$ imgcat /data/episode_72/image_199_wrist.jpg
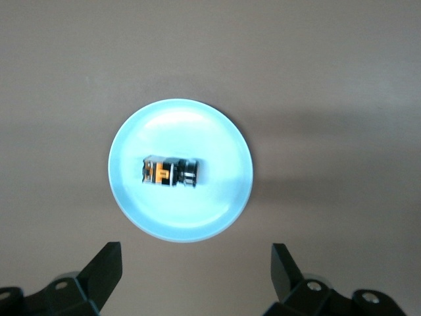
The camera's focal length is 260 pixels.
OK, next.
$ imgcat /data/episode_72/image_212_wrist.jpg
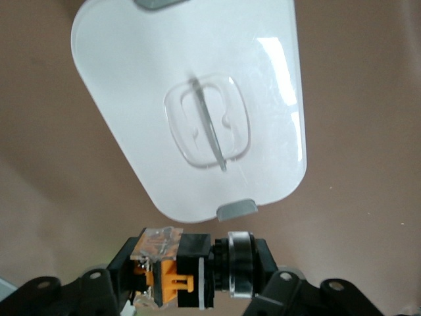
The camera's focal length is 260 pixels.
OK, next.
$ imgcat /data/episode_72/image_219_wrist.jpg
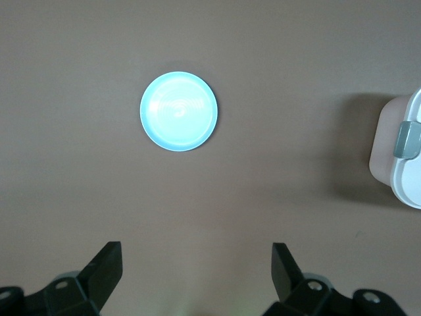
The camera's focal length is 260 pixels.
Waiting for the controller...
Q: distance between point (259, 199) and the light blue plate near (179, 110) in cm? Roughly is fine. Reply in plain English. The Euclidean distance from point (259, 199) to the light blue plate near (179, 110) measures 29 cm.
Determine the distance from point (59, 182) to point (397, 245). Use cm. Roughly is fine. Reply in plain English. The distance of point (59, 182) from point (397, 245) is about 88 cm.
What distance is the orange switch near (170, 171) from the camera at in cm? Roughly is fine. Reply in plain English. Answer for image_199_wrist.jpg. Along the camera's viewing axis, the orange switch near (170, 171) is 30 cm out.
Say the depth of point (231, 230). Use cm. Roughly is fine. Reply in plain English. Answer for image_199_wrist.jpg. Point (231, 230) has a depth from the camera of 35 cm.
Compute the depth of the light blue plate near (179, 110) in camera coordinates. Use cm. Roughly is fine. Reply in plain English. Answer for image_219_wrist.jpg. Measured from the camera, the light blue plate near (179, 110) is 61 cm away.
